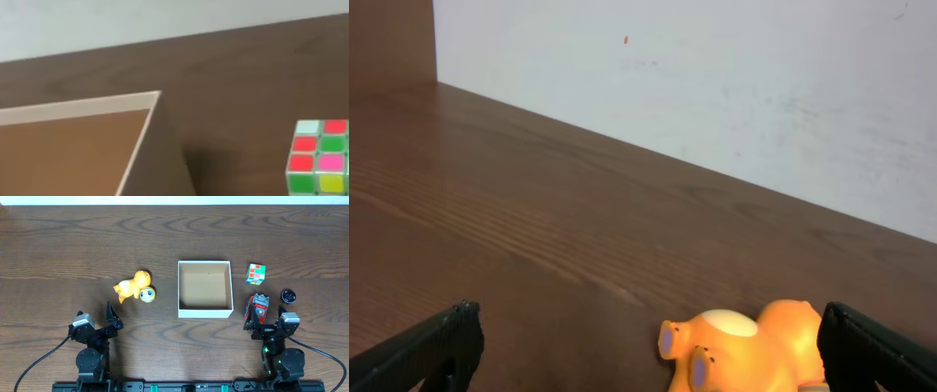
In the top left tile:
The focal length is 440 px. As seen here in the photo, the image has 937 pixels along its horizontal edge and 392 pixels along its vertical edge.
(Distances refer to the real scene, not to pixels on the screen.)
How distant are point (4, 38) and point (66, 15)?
112 mm

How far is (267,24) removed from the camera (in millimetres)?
596

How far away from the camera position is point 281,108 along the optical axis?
16.49 inches

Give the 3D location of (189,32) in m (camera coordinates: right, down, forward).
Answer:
(0.025, -0.094, 0.628)

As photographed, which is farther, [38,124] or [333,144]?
[38,124]

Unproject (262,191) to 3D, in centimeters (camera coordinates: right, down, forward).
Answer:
(6.9, 7.3, 33.5)

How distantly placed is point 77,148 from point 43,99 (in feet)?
0.808

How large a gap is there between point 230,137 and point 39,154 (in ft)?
0.526

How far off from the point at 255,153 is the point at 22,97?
13.63 inches

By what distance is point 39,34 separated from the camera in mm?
682

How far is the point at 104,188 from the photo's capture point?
0.366m

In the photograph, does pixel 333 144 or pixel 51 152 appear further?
pixel 51 152

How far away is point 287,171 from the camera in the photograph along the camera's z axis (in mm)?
267

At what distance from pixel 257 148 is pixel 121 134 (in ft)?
0.406

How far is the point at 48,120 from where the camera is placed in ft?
1.091

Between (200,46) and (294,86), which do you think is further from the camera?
(200,46)

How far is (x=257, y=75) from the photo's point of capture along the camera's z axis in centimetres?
48.5

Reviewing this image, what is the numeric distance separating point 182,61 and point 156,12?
0.100 metres

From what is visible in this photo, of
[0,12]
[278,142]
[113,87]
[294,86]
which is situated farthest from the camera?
[0,12]

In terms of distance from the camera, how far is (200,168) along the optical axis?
1.244 feet

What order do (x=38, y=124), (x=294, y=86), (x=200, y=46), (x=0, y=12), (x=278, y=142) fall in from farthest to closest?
(x=0, y=12)
(x=200, y=46)
(x=294, y=86)
(x=278, y=142)
(x=38, y=124)

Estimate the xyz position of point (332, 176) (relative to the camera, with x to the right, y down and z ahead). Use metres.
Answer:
(0.096, 0.048, 0.254)

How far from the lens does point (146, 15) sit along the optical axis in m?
0.627
